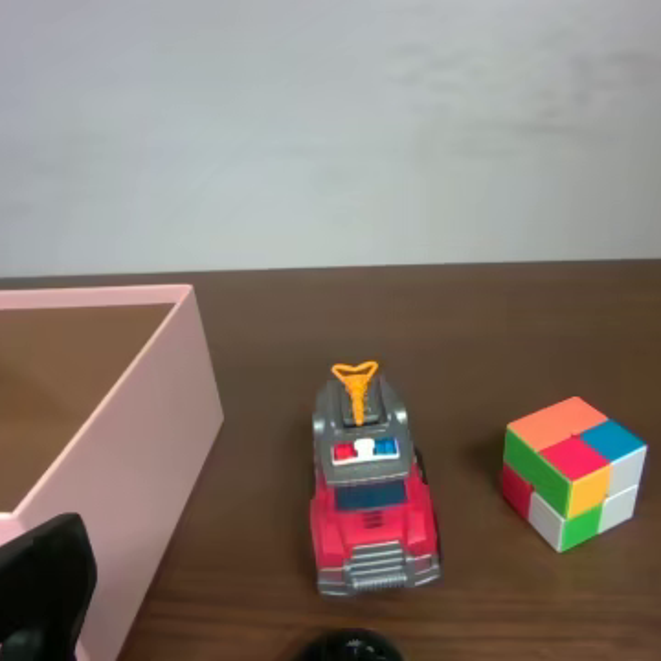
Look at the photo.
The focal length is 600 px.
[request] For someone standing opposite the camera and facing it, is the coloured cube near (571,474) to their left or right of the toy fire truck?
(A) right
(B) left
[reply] B
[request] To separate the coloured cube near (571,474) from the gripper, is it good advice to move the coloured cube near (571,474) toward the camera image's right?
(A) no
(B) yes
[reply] B
